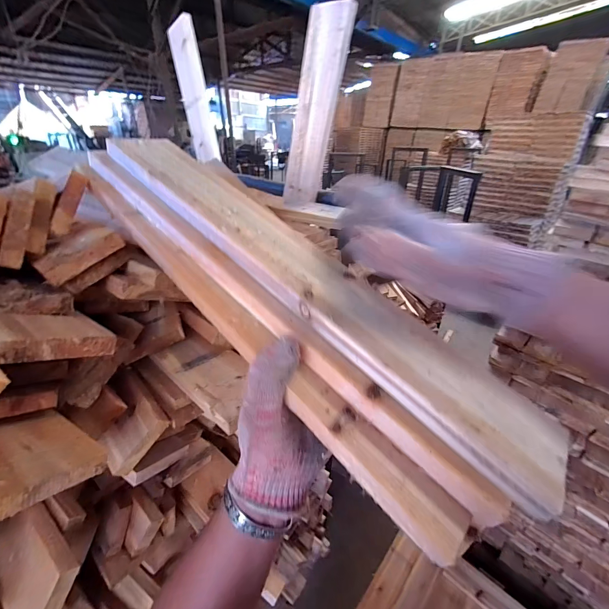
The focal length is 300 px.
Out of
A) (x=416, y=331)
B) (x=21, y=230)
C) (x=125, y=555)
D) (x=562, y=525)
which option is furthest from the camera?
(x=562, y=525)

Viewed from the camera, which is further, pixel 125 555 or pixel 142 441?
pixel 125 555

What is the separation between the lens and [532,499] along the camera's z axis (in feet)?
0.549

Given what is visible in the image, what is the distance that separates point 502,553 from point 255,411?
4.157 ft

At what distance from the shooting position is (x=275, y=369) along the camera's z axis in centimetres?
20.3

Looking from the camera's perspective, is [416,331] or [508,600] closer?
[416,331]

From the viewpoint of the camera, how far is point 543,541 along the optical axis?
84.6cm

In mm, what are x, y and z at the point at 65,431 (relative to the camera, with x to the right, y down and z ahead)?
(-200, 106, 252)

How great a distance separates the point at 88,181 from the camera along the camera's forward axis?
0.340 metres

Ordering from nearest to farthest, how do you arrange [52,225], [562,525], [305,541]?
[52,225], [562,525], [305,541]

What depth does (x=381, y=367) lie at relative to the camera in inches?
8.07

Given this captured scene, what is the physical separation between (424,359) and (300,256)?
13.4cm

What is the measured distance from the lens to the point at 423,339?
0.782ft

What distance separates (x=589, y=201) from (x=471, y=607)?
1.031m

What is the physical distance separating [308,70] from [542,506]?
0.621 metres

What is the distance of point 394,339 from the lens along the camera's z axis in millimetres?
227

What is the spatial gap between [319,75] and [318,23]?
6.4 centimetres

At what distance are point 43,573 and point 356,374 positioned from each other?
1.084 feet

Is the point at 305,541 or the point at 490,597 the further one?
the point at 305,541

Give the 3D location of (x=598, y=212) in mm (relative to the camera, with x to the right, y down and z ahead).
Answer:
(534, -166, 551)

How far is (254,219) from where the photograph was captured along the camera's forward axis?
299 millimetres

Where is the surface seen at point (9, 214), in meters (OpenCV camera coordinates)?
(-0.257, -0.078, 0.270)

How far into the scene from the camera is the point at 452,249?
0.212 metres
